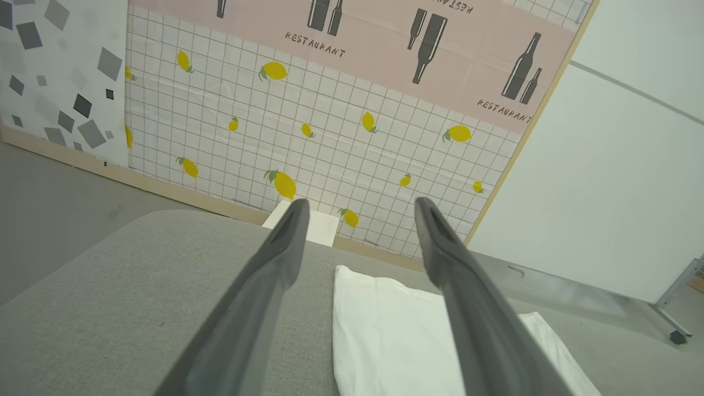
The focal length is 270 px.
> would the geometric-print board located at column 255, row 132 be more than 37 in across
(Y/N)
N.
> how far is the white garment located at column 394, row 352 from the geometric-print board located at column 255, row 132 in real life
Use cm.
77.6 cm.
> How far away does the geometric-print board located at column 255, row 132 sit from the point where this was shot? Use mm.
879 mm.
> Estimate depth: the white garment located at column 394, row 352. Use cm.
29.8 cm.
